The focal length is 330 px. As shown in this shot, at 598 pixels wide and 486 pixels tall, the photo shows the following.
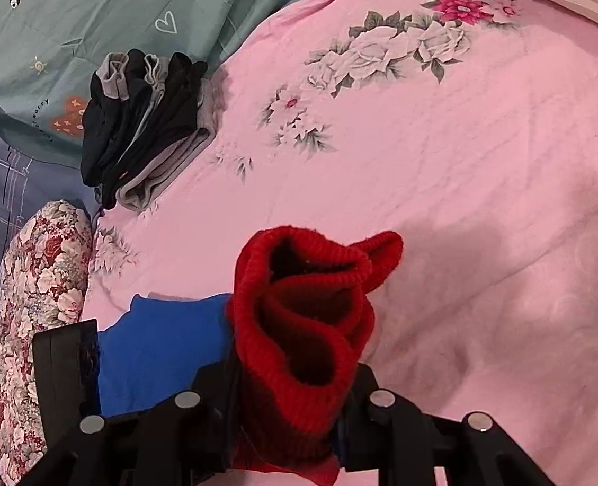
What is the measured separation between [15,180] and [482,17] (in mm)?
1010

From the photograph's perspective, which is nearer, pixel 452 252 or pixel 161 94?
pixel 452 252

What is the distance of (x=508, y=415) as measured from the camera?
116mm

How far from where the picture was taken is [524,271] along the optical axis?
14.6cm

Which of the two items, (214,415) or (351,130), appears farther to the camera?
(351,130)

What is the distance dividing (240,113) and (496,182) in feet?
1.202

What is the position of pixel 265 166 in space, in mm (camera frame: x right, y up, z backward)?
(-36, 85, -352)

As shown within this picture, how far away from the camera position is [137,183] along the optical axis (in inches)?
18.95

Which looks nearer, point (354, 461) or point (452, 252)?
point (354, 461)

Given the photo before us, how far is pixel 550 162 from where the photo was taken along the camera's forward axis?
15.9 centimetres

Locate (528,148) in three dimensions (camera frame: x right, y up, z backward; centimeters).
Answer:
(15.5, 6.5, -17.3)

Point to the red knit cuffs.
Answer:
(307, 318)

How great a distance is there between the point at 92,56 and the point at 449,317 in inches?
27.43

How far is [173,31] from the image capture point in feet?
1.528

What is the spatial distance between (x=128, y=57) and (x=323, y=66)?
1.006 feet

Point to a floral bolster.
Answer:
[37, 308]

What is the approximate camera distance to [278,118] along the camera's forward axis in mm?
374

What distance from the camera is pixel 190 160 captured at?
1.583 ft

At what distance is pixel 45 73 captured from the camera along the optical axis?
45.3 centimetres
